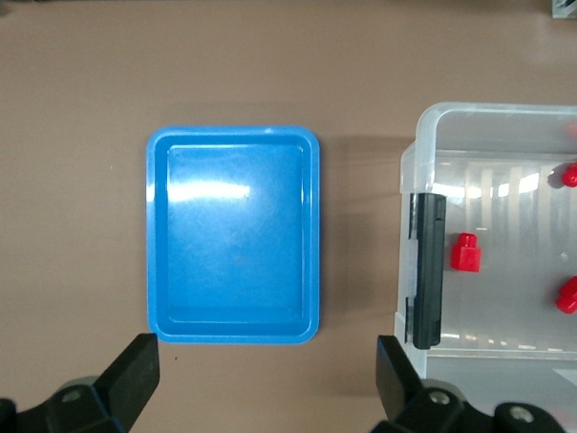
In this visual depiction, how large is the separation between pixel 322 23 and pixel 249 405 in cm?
62.7

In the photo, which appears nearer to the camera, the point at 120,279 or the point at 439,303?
the point at 439,303

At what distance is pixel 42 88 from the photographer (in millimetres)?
592

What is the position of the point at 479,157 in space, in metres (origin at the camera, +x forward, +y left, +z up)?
(0.584, -0.303, 0.094)

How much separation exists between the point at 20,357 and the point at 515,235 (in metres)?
0.825

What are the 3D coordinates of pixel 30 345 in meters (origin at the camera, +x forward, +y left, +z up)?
(0.601, 0.422, -0.211)

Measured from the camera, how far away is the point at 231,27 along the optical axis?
0.587m

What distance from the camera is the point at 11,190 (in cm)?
59.5

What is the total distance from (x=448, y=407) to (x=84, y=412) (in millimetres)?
97

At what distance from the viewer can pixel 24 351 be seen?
1.972 ft

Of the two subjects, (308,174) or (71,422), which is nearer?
(71,422)

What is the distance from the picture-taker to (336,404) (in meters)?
0.599

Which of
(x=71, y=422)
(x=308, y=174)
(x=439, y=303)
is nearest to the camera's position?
(x=71, y=422)

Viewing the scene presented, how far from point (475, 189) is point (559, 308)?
8.90 inches

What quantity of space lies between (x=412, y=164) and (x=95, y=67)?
1.693 feet

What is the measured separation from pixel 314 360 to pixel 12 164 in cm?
58.1

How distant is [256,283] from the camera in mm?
593

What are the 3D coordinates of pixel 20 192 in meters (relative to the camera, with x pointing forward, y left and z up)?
(0.595, 0.433, 0.039)

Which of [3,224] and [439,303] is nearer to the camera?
[439,303]

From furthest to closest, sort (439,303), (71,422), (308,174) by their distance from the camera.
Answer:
(308,174), (439,303), (71,422)

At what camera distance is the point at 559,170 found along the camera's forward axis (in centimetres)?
58.2

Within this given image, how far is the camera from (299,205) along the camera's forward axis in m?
0.589

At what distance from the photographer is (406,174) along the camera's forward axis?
1.822ft
